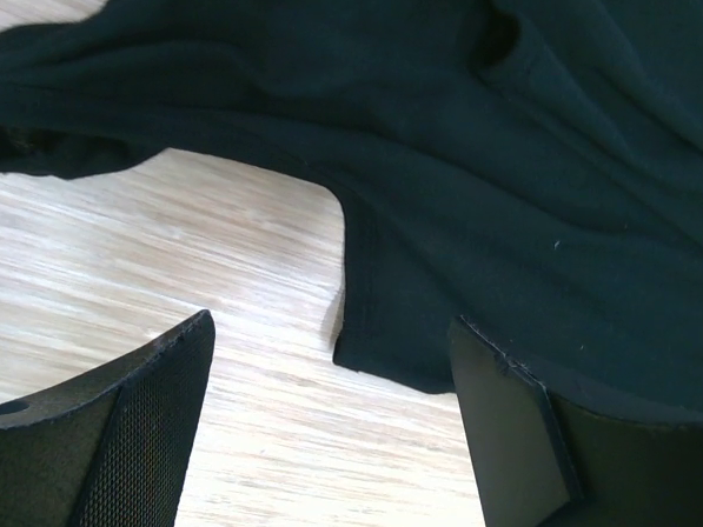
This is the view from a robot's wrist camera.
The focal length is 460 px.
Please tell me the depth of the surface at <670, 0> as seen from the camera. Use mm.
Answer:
214 millimetres
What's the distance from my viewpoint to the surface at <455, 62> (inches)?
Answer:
8.0 inches
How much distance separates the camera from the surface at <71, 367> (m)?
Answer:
0.213 metres
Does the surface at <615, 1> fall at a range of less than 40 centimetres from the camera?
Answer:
yes
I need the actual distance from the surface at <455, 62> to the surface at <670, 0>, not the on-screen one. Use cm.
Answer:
10.8 centimetres
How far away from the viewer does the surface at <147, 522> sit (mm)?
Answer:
94 millimetres
